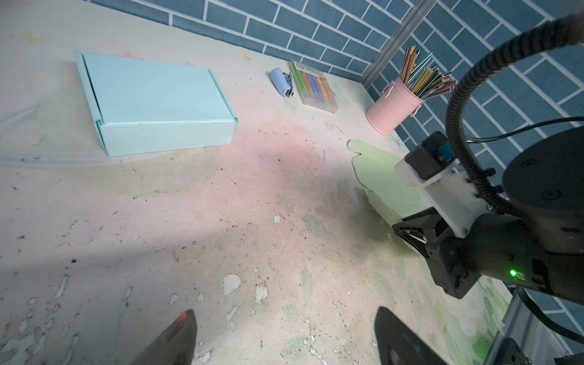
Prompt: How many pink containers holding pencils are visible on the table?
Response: There is one pink container holding pencils.

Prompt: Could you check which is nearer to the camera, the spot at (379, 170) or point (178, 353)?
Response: point (178, 353)

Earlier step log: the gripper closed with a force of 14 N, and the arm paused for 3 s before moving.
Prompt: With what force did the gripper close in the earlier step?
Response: The gripper closed with a force of 14 N.

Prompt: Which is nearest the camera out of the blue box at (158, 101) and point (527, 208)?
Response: point (527, 208)

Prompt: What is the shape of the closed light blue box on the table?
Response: The light blue box is rectangular and fairly flat.

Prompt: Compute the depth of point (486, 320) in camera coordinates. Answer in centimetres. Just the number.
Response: 40.1

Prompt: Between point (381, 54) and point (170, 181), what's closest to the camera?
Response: point (170, 181)

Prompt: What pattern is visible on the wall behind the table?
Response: Blue brick-style tiles with pale grout lines

